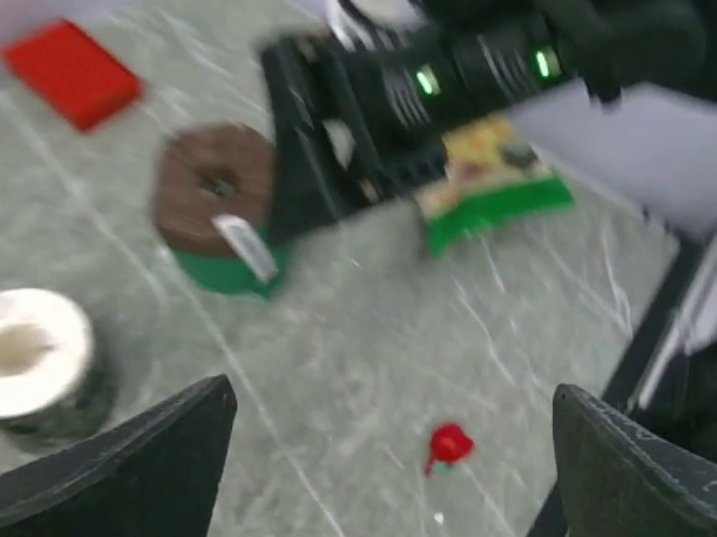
Query: Find the depth of the spot at (365,511). Use cm. Tell me briefly.
Result: The depth is 54.7 centimetres.
Query: Find the depth of the spot at (472,5). Use cm. Tell me briefly.
Result: The depth is 28.8 centimetres.
Query: Find the depth of the spot at (261,348). Use cm. Tell me briefly.
Result: The depth is 61.5 centimetres.
Query: Find the depth of the spot at (526,290). Use cm. Tell me briefly.
Result: The depth is 67.6 centimetres.
Query: Find the depth of the spot at (115,75). Use cm. Tell me briefly.
Result: The depth is 73.2 centimetres.
Query: Find the depth of the spot at (9,454). Use cm. Tell me briefly.
Result: The depth is 54.6 centimetres.
Query: Find the depth of the spot at (88,297). Use cm. Tell me briefly.
Result: It's roughly 62.6 centimetres from the lens.
Query: Kindly provide the distance between the spot at (365,511) and the spot at (115,75). Use cm. Tell me briefly.
Result: Roughly 52.4 centimetres in a straight line.
